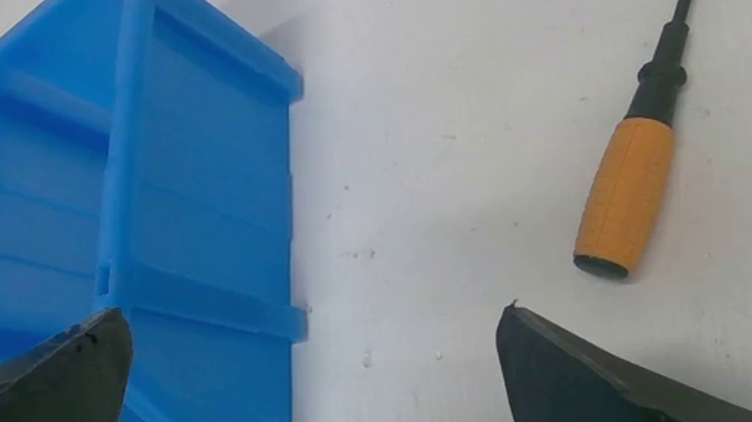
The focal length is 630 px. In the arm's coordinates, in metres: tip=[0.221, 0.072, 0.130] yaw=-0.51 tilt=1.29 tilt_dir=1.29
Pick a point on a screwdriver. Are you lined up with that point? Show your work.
Screwdriver: at (628, 192)
Where the gripper would land, going straight down: (513, 367)
Gap right in the picture ≈ 0.052 m
Gap up in the picture ≈ 0.050 m
Picture right, in the arm's axes = (cos(yaw), sin(yaw)) = (cos(-0.51), sin(-0.51)) = (0.873, -0.488)
Picture up, in the arm's axes = (-sin(yaw), cos(yaw)) = (0.488, 0.873)
Move = gap right × picture right + gap up × picture up = 0.052 × (0.873, -0.488) + 0.050 × (0.488, 0.873) = (0.070, 0.018) m
New position = tip + move = (0.221, 0.072) + (0.070, 0.018) = (0.291, 0.090) m
Length of the move = √(0.070² + 0.018²) = 0.072 m
Lined up (within 0.02 m)? 0.072 ≥ 0.02, so no
